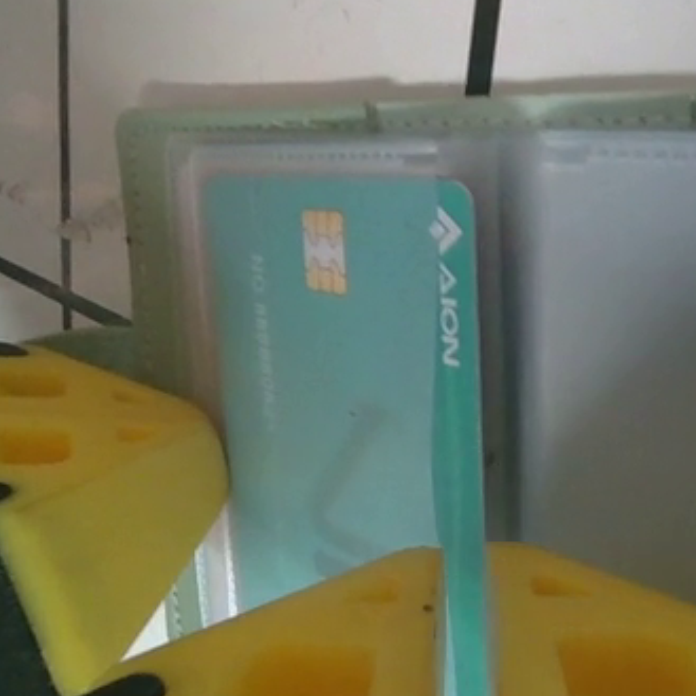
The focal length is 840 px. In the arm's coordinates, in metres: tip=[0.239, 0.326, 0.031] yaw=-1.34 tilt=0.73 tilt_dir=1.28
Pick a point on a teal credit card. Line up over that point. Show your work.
Teal credit card: at (333, 377)
Going straight down, the gripper lands at: (535, 543)
Gap right in the image ≈ -0.033 m
Gap up in the image ≈ 0.018 m
Image right, in the arm's axes = (cos(yaw), sin(yaw)) = (cos(-1.34), sin(-1.34)) = (0.229, -0.973)
Image up, in the arm's axes = (-sin(yaw), cos(yaw)) = (0.973, 0.229)
Move = gap right × image right + gap up × image up = -0.033 × (0.229, -0.973) + 0.018 × (0.973, 0.229) = (0.010, 0.036) m
Goal = tip + move = (0.239, 0.326) + (0.010, 0.036) = (0.249, 0.362) m
Distance to move = √(0.010² + 0.036²) = 0.037 m
Lined up before the move (within 0.02 m)? 0.037 ≥ 0.02, so no
